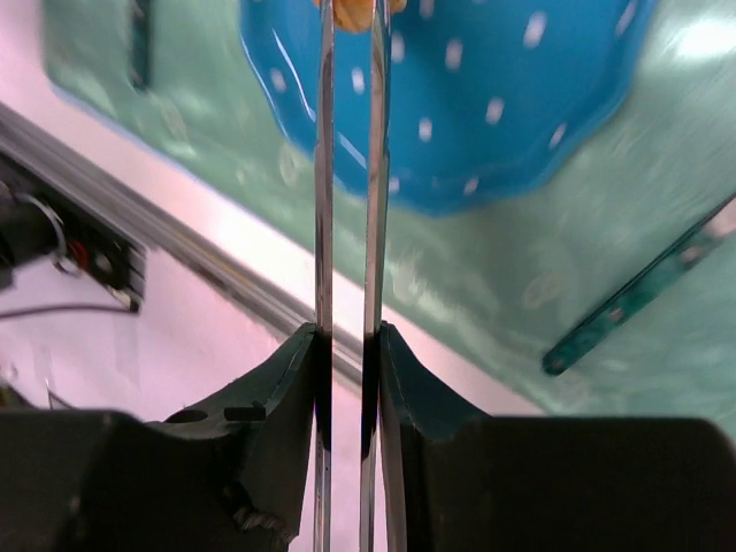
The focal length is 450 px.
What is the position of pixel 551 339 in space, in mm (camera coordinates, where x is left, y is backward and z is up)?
(-107, -263, -33)

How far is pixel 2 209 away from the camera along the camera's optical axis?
0.43 metres

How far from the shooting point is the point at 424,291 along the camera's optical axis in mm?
289

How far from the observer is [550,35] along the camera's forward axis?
188mm

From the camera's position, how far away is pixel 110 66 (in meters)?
0.33

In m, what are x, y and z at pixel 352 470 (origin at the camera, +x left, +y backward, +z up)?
(0.015, -0.430, -0.180)

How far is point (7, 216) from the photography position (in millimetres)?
421

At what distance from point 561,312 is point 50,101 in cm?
44.5

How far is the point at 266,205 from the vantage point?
0.32 meters

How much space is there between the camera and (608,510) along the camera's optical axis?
30 mm

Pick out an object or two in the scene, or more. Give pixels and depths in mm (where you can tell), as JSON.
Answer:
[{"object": "plate", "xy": [483, 115], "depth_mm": 216}, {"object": "roll", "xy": [354, 12]}]

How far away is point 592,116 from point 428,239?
110 mm

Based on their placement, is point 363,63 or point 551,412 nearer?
point 363,63

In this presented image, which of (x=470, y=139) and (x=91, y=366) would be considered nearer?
(x=470, y=139)

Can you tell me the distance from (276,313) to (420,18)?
0.25 m

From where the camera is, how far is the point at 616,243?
220 mm

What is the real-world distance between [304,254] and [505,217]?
151 millimetres

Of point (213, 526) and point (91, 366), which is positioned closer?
point (213, 526)
